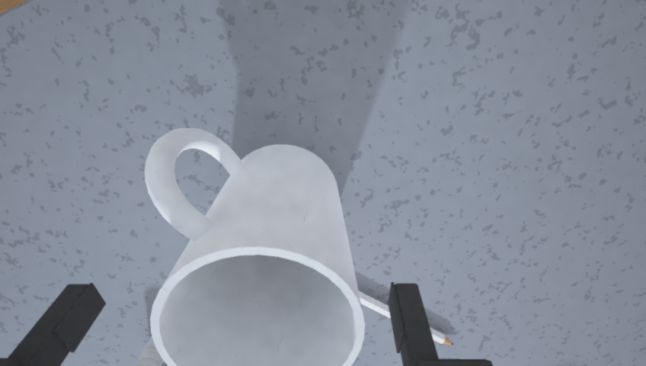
How far is the mug at (256, 288) from me, looking through this camera? Use inches. Number only.
7.2
Give me the direct distance from pixel (158, 360) to the mug at (256, 288). Use inches. Number only.
5.3
I want to know how far pixel (410, 39) is from the camera. Use inches. Number only.
7.2
Now find how far pixel (501, 52) is from the cylinder at (150, 355). Use inches. Number only.
12.7
If I drew a straight line from pixel (163, 8) to pixel (395, 86), how long would it be? Use inches. Number only.
5.4
So how far is pixel (315, 285) from pixel (410, 39)? Use inches. Number only.
5.9
How far does the cylinder at (150, 355) lie from the point of view of this shot? Use inches. Number only.
9.6
In this picture, how far from the camera is pixel (315, 285)? Use inches. Number only.
7.0
